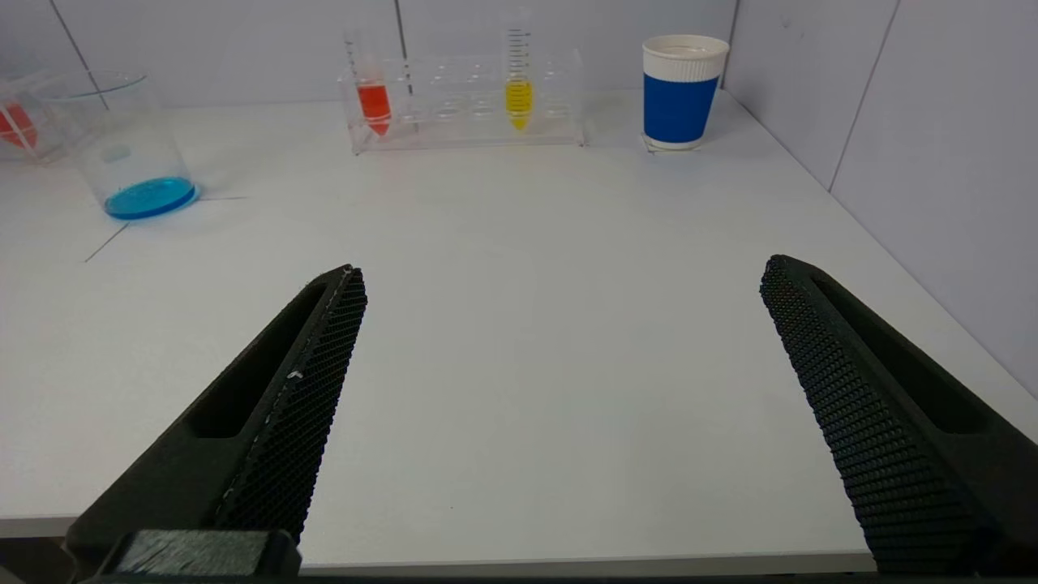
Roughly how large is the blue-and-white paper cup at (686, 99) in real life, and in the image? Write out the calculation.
Physical span ≈ 10.7 cm
Edge pixels: (686, 35), (686, 148)
Span in pixels = 148 − 35 = 113 px
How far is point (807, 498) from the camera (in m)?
0.227
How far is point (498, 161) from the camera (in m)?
0.508
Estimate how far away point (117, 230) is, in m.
0.431
